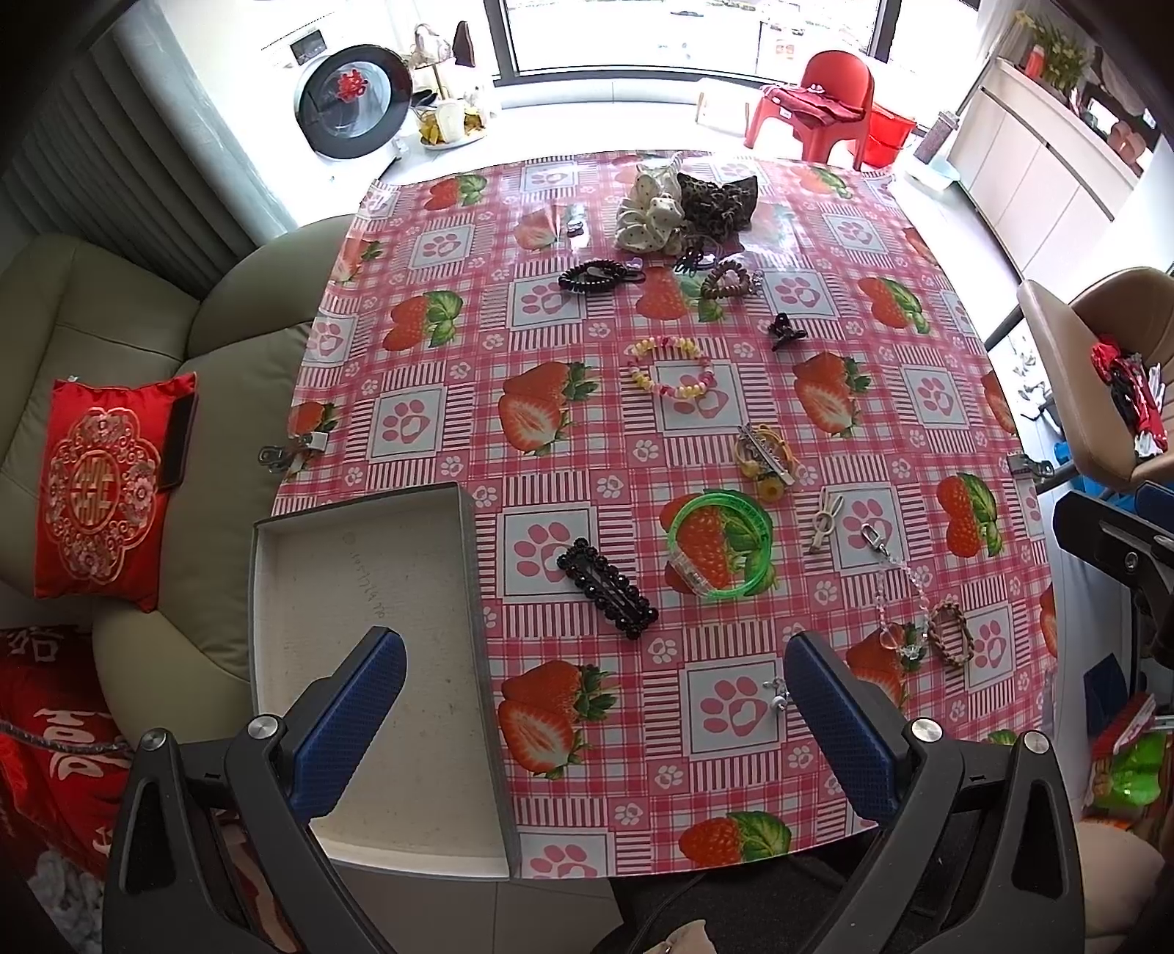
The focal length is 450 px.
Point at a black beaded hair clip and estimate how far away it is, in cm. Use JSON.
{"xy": [613, 594], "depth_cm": 30.7}
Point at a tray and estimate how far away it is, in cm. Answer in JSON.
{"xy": [425, 803], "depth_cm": 26.8}
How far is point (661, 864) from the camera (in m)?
0.25
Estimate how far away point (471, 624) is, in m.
0.28
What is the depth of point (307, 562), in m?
0.33
